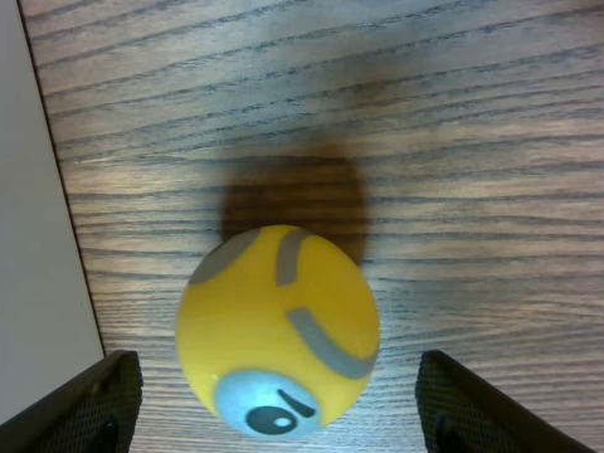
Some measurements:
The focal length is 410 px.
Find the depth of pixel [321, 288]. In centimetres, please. I'd estimate 10.0 centimetres.
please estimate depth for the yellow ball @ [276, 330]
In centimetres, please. It's roughly 9.3 centimetres from the lens.
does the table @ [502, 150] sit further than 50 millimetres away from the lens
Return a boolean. true
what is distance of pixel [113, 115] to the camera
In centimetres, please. I'd estimate 12.7 centimetres.
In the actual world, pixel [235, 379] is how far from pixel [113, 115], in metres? Estimated: 0.091 metres.
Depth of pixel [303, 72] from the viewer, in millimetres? Maybe 119 millimetres.
